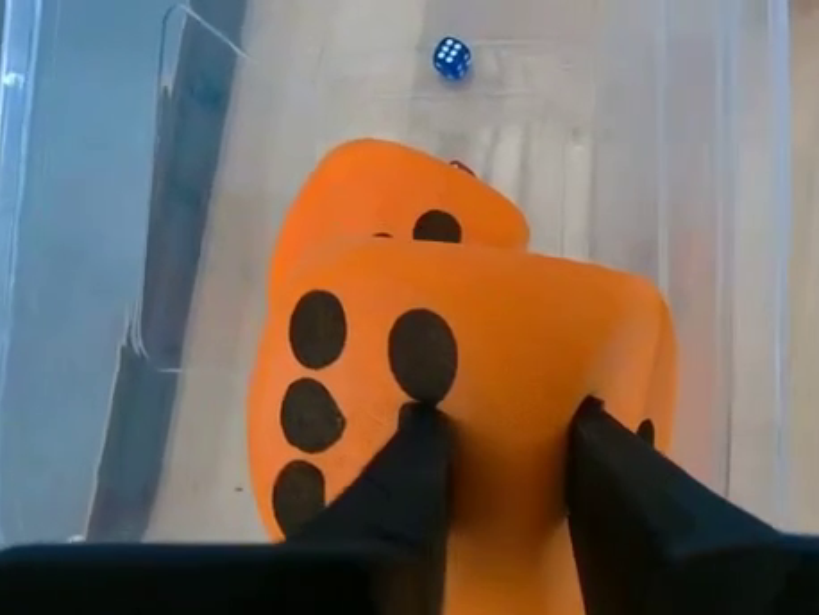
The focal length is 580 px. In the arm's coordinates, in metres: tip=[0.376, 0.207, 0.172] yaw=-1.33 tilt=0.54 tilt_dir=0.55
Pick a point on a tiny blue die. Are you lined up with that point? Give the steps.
Tiny blue die: pixel (453, 58)
Going straight down, the gripper lands at: (487, 428)
Offset right in the image ≈ -0.025 m
Offset up in the image ≈ 0.171 m
Image right, in the arm's axes = (cos(yaw), sin(yaw)) = (cos(-1.33), sin(-1.33)) = (0.238, -0.971)
Image up, in the arm's axes = (-sin(yaw), cos(yaw)) = (0.971, 0.238)
Move = offset right * image right + offset up * image up = -0.025 * (0.238, -0.971) + 0.171 * (0.971, 0.238) = (0.160, 0.065) m
Goal = tip + move = (0.376, 0.207) + (0.160, 0.065) = (0.536, 0.272) m
Length of the move = sqrt(0.160^2 + 0.065^2) = 0.173 m
Lined up (within 0.02 m)? 0.173 >= 0.02, so no
